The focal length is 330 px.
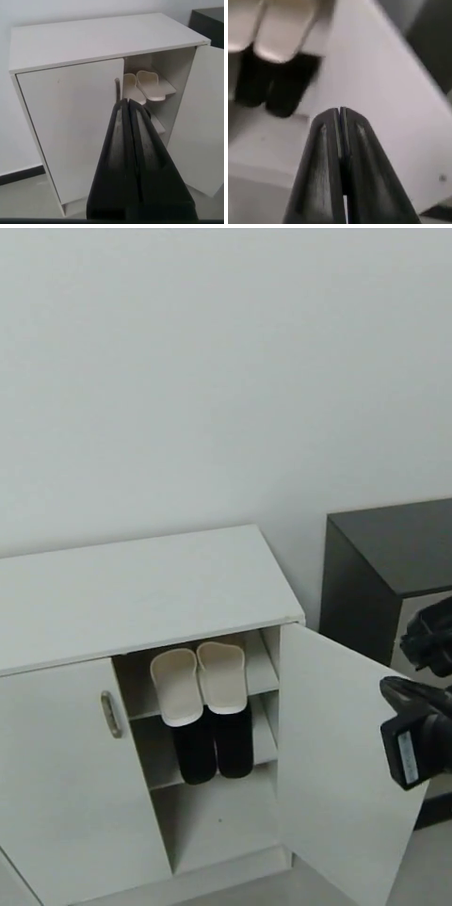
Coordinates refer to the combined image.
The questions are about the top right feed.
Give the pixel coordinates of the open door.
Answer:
(399, 108)

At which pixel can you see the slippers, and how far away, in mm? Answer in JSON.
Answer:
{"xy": [284, 25], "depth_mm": 587}

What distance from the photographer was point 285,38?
1.895 ft

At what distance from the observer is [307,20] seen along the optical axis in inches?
23.21

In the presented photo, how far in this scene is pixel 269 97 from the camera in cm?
76.6

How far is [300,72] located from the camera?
0.76 meters

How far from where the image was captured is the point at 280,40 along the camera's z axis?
575 mm
